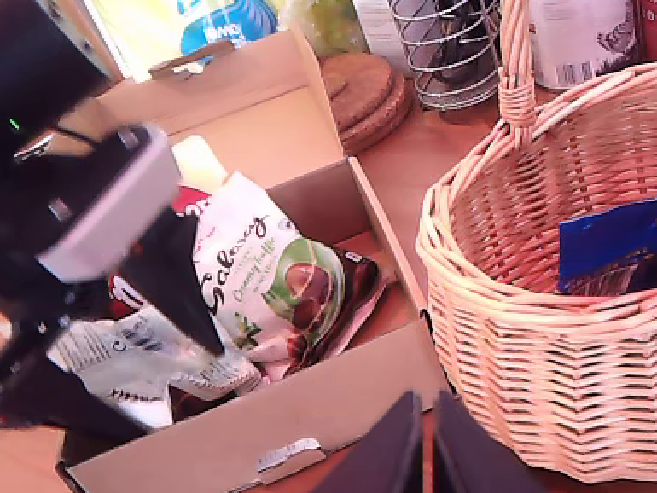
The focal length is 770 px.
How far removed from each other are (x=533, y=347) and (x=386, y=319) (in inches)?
7.63

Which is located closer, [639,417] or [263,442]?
[639,417]

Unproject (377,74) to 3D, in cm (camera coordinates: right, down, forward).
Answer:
(4.8, -16.6, 74.4)

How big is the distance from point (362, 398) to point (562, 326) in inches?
5.68

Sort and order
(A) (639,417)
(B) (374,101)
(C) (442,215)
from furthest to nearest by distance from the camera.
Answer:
(B) (374,101) → (C) (442,215) → (A) (639,417)

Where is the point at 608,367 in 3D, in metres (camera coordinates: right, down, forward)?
(0.111, 0.048, 0.297)

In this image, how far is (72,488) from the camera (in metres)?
0.398

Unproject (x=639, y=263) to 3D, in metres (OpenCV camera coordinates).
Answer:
(0.125, 0.007, 0.301)

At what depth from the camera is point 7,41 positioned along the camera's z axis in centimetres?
31.7

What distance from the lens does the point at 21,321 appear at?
1.181 feet

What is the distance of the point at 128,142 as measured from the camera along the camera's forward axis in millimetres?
339

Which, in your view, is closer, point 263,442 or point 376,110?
point 263,442

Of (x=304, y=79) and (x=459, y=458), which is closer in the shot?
(x=459, y=458)

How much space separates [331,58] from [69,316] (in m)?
0.509

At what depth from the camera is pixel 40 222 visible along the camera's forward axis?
0.326m

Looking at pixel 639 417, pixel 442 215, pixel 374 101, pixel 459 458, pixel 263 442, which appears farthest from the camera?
pixel 374 101

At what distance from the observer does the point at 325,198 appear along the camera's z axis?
565mm

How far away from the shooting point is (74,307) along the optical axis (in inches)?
14.59

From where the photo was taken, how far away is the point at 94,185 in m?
0.329

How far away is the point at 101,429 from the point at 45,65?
6.87 inches

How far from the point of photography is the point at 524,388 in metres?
0.328

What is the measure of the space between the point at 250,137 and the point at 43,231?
35.0 centimetres

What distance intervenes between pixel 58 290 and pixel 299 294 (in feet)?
0.517
